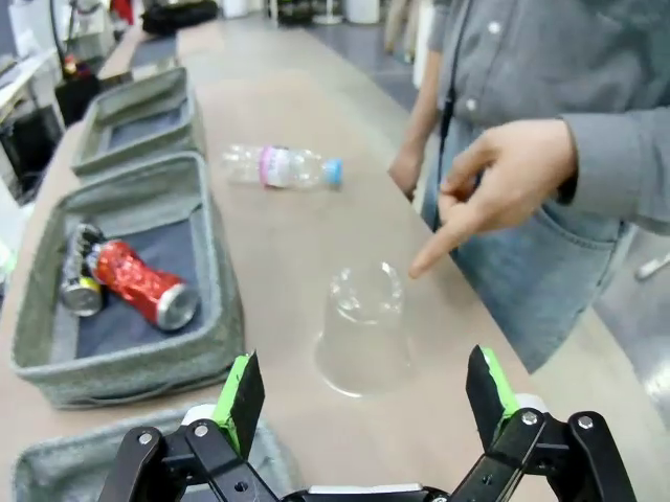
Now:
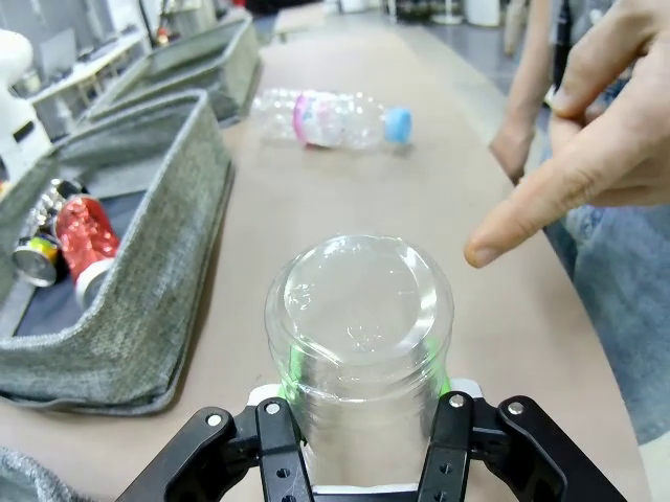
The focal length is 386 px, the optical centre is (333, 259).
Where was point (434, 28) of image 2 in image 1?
[316, 30]
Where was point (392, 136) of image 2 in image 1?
[330, 179]
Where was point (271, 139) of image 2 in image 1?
[238, 182]
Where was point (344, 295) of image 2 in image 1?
[365, 282]
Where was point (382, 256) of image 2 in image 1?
[374, 265]
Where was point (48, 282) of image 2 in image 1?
[93, 311]
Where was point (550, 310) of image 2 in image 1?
[443, 279]
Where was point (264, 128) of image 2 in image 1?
[228, 173]
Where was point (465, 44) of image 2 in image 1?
[346, 44]
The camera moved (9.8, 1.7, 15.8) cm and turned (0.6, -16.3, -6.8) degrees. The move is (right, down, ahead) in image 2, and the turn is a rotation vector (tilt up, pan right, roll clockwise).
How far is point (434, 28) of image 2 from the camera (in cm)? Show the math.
In image 1: (316, 30)
Lens distortion: too large to triangulate
Estimated depth ~ 386.1 cm
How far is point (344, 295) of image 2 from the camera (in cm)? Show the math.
In image 1: (365, 282)
Lens distortion: small
Corrected for the turn = (365, 282) rotated by (-0.6, 16.3, 6.8) degrees = (478, 298)
Shift in x = 478 - 344 = 134 px
Pixels from centre = 478 - 333 = 145 px
Depth = (focal length * move right - pixels from centre * move ahead) / shift = (386 * 9.8 - 145 * 15.8) / 134 = (3782.8 - 2291) / 134 = 1491.8 / 134 = 11.1 cm
